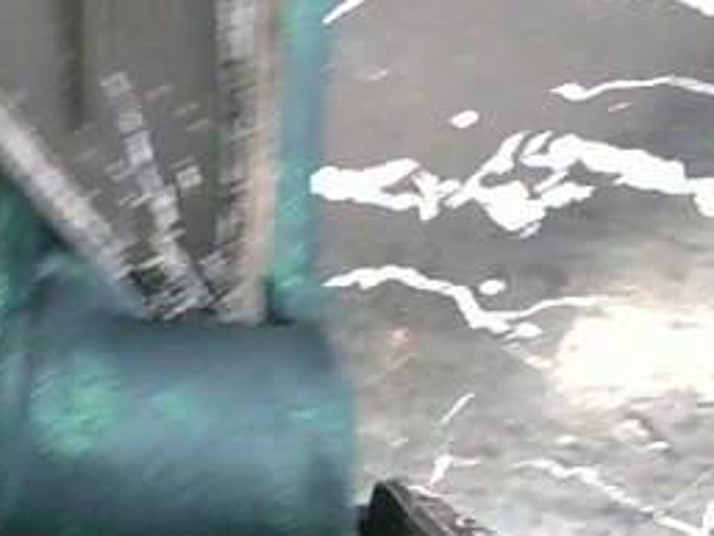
- When you look at this picture and think about how far things are from the camera, which would you say is nearer, the spot at pixel column 1, row 59 or the spot at pixel column 326, row 134?
Options: the spot at pixel column 326, row 134 | the spot at pixel column 1, row 59
- the spot at pixel column 1, row 59
- how far away is the spot at pixel column 490, row 215 from the camera in this shot
Options: 18 cm | 9 cm
- 18 cm
- What is the depth value of the spot at pixel column 470, row 390?
Options: 10 cm | 28 cm | 6 cm | 17 cm
- 17 cm
- I want the one farther from the camera, the spot at pixel column 195, row 415 or the spot at pixel column 537, row 193.
Options: the spot at pixel column 537, row 193 | the spot at pixel column 195, row 415
- the spot at pixel column 537, row 193
